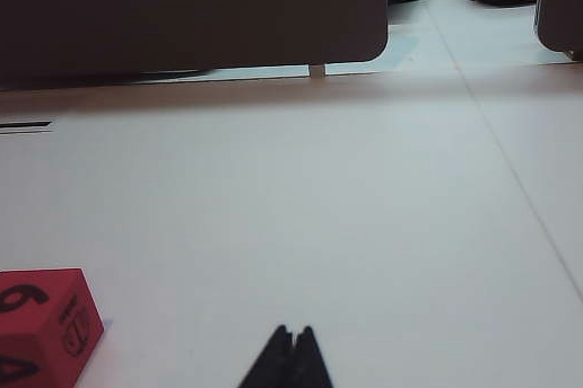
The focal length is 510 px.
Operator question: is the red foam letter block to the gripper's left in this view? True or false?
true
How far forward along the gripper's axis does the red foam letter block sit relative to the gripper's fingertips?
The red foam letter block is 11.4 cm ahead.
